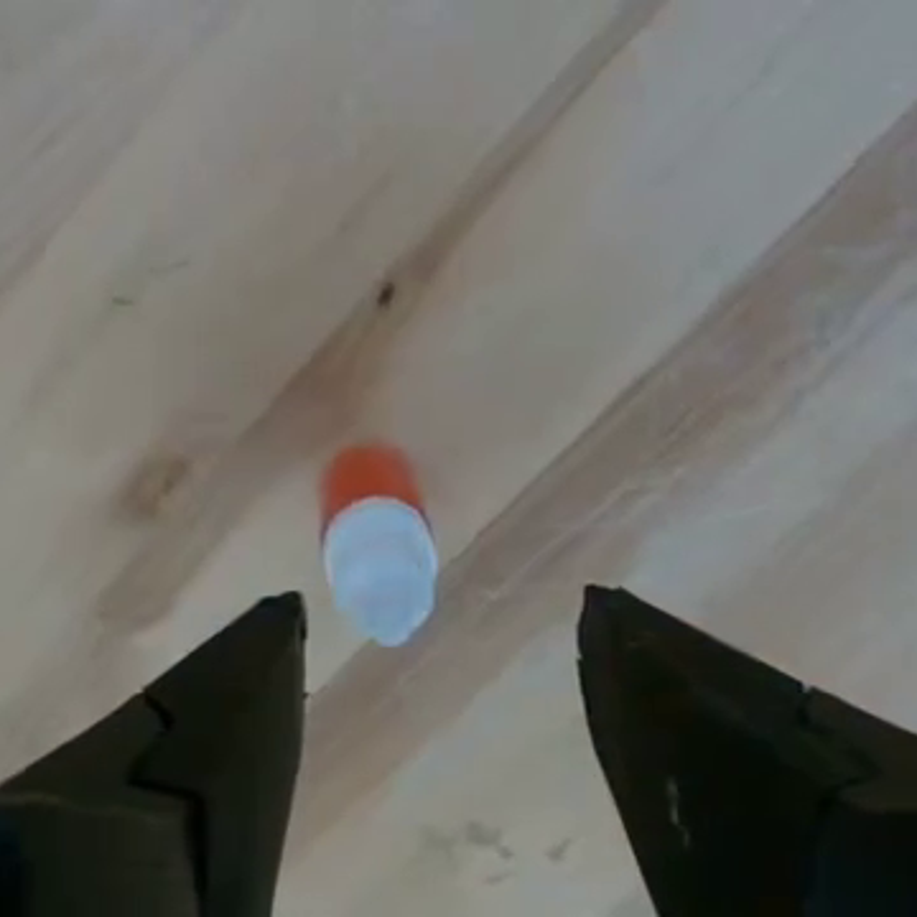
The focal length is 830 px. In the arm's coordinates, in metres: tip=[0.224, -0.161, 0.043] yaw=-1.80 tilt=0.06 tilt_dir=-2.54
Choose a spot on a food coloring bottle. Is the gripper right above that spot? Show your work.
Food coloring bottle: pixel (373, 551)
Spot straight below the gripper: (404, 484)
Gap right in the image ~ -0.006 m
Gap up in the image ~ -0.005 m
Image right, in the arm's axes = (cos(yaw), sin(yaw)) = (cos(-1.80), sin(-1.80)) = (-0.227, -0.974)
Image up, in the arm's axes = (-sin(yaw), cos(yaw)) = (0.974, -0.227)
Move = gap right * image right + gap up * image up = -0.006 * (-0.227, -0.974) + (-0.005) * (0.974, -0.227) = (-0.004, 0.007) m
New position = tip + move = (0.224, -0.161) + (-0.004, 0.007) = (0.220, -0.154) m
Length of the move = sqrt((-0.004)**2 + 0.007**2) = 0.008 m
Lined up (within 0.02 m)? 0.008 < 0.02, so yes
